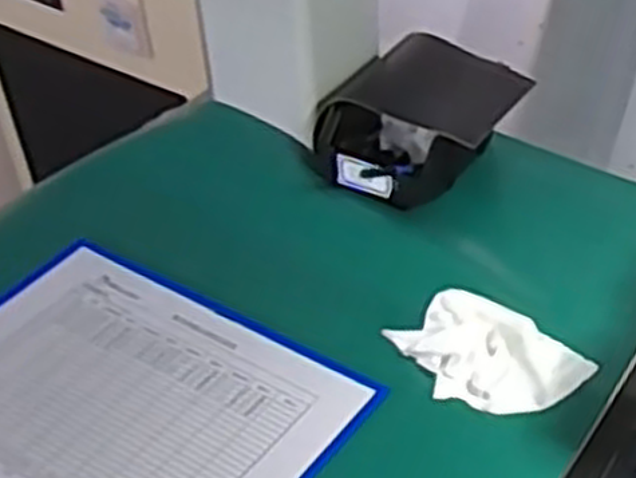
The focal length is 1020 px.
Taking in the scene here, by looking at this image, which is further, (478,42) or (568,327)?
(478,42)

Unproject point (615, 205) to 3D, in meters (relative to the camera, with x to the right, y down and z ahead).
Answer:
(0.273, -0.033, 0.916)

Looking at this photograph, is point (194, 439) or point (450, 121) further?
point (450, 121)

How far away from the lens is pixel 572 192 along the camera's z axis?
0.937 meters

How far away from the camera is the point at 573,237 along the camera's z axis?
0.889 m

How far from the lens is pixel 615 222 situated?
2.939ft

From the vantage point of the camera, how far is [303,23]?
88.8cm

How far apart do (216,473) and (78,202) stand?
12.74 inches

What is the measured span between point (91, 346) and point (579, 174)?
469 mm

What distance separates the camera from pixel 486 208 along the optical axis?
92.7 centimetres

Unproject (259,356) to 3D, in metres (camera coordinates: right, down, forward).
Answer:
(-0.044, 0.090, 0.786)

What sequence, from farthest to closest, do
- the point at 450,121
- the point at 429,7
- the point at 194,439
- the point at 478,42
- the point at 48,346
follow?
the point at 478,42
the point at 429,7
the point at 450,121
the point at 48,346
the point at 194,439

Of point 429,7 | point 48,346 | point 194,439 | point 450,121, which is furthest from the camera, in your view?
point 429,7

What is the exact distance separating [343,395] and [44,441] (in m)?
0.205

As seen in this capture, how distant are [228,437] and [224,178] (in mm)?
286

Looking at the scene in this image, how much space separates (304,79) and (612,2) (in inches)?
31.77

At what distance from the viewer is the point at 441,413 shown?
0.733 meters

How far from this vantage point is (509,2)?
1554 mm

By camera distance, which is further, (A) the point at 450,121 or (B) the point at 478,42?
(B) the point at 478,42

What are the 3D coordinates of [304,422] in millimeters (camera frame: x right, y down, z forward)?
(-9, 132, 733)

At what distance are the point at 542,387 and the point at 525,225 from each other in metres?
0.206

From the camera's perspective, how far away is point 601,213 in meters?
0.911

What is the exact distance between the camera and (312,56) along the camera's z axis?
2.972 feet
